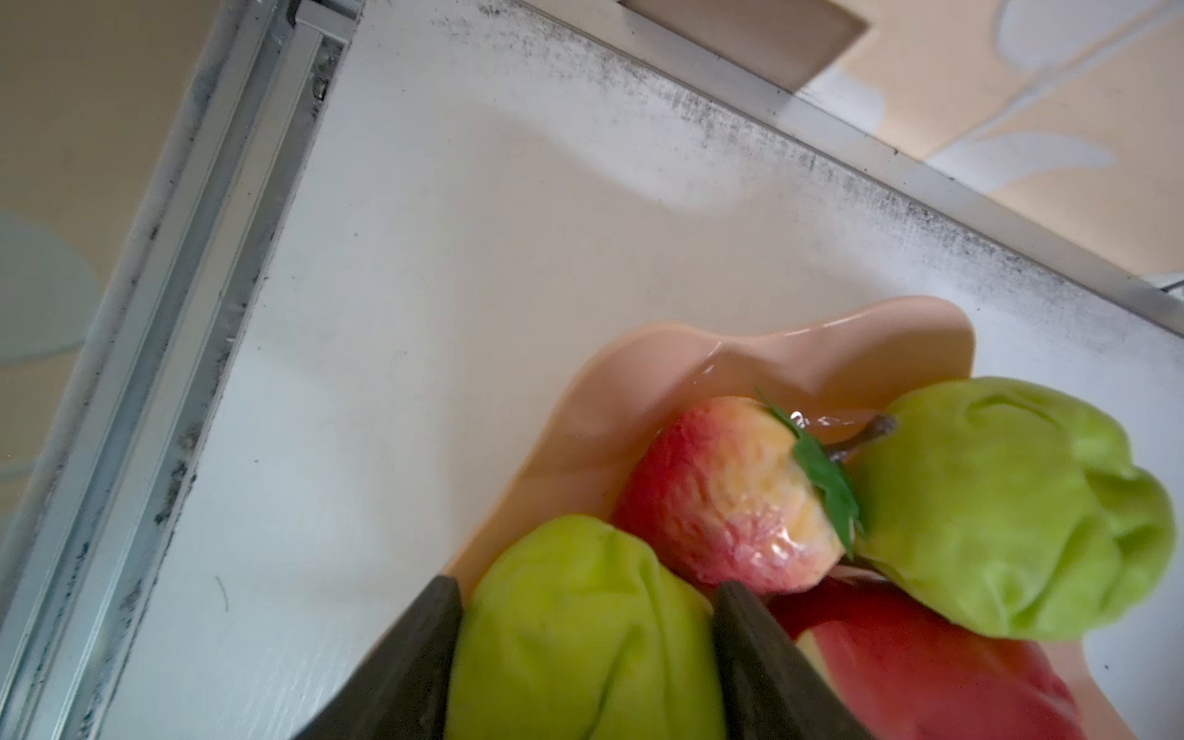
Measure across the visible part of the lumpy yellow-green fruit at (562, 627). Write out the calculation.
True size ≈ 4.9 cm
Edges: (460, 627), (710, 627)
Size in the image = 710 - 460 = 250 px
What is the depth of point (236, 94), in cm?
18.4
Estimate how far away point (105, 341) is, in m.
0.17
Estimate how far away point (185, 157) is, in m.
0.18
